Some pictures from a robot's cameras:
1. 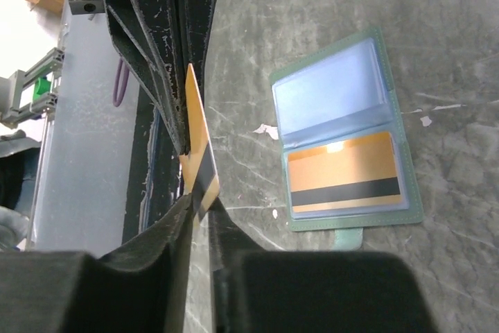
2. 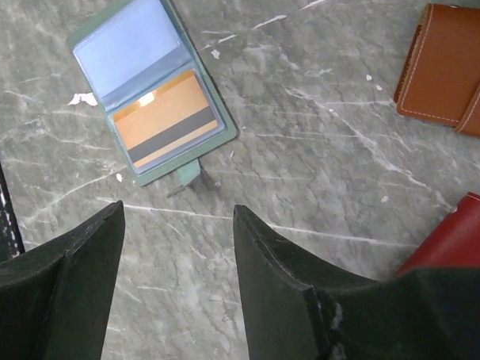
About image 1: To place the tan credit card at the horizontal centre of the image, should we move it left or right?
left

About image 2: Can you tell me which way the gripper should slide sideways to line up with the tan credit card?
left

